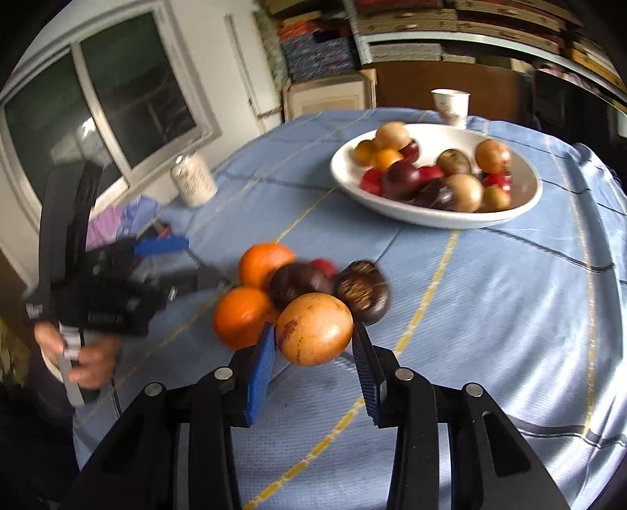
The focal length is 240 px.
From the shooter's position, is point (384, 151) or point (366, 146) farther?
point (366, 146)

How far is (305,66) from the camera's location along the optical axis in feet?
4.01

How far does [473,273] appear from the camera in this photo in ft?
0.53

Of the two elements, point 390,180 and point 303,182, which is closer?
point 390,180

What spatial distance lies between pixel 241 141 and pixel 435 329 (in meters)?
1.58

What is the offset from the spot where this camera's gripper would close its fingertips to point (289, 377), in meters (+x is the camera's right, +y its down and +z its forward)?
(-0.018, 0.035, 0.016)

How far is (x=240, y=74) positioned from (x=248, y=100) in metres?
0.20

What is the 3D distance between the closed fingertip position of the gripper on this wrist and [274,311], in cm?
3.8

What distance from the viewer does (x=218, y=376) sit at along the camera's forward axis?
76 millimetres

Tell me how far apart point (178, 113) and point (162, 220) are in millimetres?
1178

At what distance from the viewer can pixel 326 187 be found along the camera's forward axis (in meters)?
0.30

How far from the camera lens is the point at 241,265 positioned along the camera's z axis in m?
0.17

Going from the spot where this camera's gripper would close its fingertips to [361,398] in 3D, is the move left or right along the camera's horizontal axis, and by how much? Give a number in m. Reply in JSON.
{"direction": "right", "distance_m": 0.027}

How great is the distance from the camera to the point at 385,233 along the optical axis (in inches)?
8.53

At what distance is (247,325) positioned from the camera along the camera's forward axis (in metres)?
0.14

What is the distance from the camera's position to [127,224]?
0.65 meters

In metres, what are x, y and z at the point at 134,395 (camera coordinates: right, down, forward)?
(-0.160, 0.113, 0.146)

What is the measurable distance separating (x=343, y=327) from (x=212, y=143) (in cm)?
148.7

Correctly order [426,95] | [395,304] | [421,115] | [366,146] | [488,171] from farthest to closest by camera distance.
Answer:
[426,95] > [421,115] > [366,146] > [488,171] > [395,304]

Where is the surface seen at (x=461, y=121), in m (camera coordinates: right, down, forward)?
(0.284, -0.285, 0.344)

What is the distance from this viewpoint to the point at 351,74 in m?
1.05

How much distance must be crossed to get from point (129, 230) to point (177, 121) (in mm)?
896

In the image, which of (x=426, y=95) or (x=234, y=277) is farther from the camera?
(x=426, y=95)

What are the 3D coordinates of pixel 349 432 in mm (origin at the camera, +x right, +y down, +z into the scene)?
(19, 93, 113)

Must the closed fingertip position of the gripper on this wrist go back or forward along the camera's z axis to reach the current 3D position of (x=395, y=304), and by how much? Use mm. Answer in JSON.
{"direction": "forward", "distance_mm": 36}

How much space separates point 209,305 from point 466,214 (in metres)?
0.23

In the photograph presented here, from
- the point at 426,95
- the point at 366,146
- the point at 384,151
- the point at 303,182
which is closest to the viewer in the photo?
the point at 384,151
